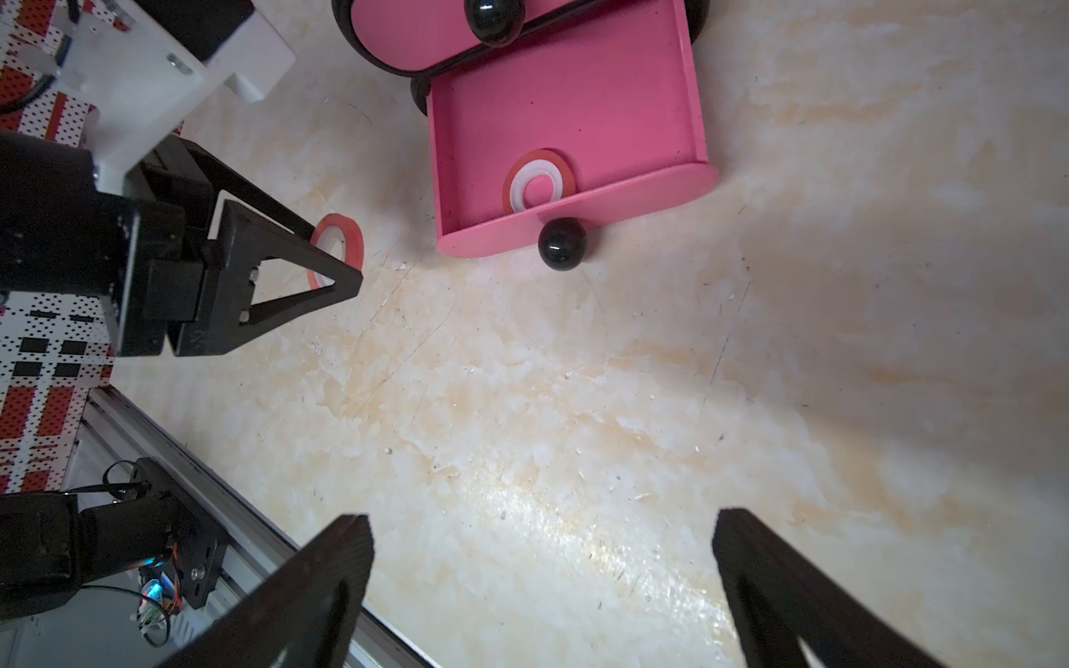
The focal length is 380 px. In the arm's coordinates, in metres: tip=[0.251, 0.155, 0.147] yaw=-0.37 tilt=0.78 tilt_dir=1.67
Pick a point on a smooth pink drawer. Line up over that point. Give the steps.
Smooth pink drawer: at (578, 115)
Where the gripper would land: (637, 471)
Offset right in the picture: about -0.024 m
Offset up in the picture: about 0.216 m
Picture right, in the arm's axes = (cos(yaw), sin(yaw)) = (cos(-0.37), sin(-0.37)) = (0.932, -0.362)
Picture up, in the arm's axes = (-sin(yaw), cos(yaw)) = (0.362, 0.932)
Move = offset right * picture right + offset up * picture up = -0.024 * (0.932, -0.362) + 0.216 * (0.362, 0.932) = (0.056, 0.210) m
New position = tip + move = (0.251, 0.155) + (0.056, 0.210) = (0.307, 0.365) m
Distance to move = sqrt(0.056^2 + 0.210^2) = 0.217 m
Lined up already (within 0.02 m)? 0.217 >= 0.02, so no
